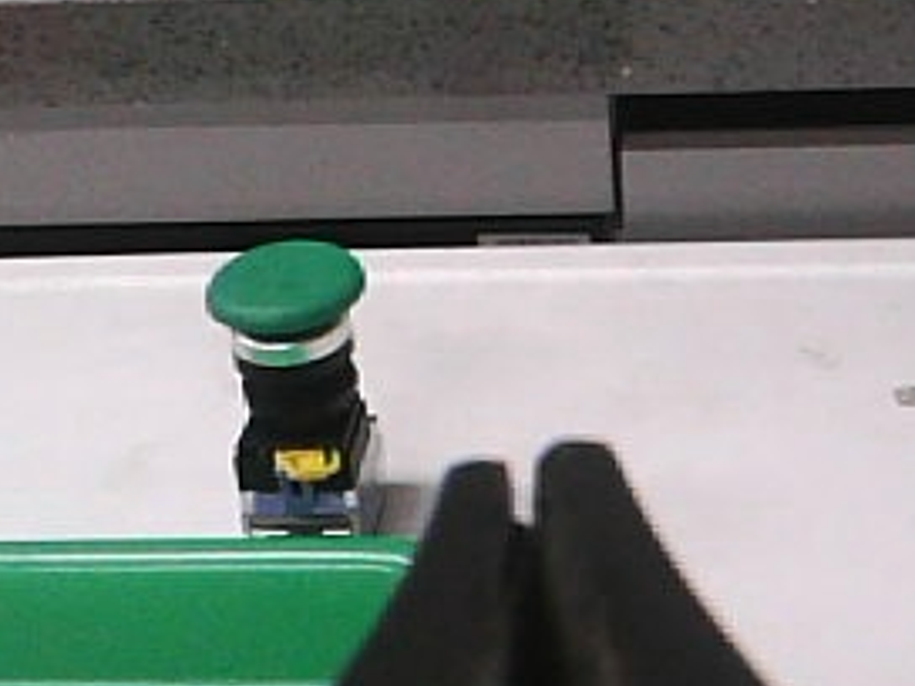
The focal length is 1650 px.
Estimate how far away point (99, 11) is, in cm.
53.6
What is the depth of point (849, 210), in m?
0.56
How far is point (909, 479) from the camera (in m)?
0.44
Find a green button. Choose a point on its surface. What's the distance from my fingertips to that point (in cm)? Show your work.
Where the fingertips would meet: pixel (556, 580), depth ~ 11.7 cm
Green button: pixel (280, 290), depth ~ 39.4 cm
Ahead = object depth - fingertip depth = 39.4 - 11.7 = 27.7 cm
Right of the fingertips ~ -5.9 cm
Down from the fingertips ~ 0.7 cm
Distance = sqrt(ahead**2 + right**2 + down**2) = sqrt(27.7**2 + (-5.9)**2 + 0.7**2) = 28.3 cm
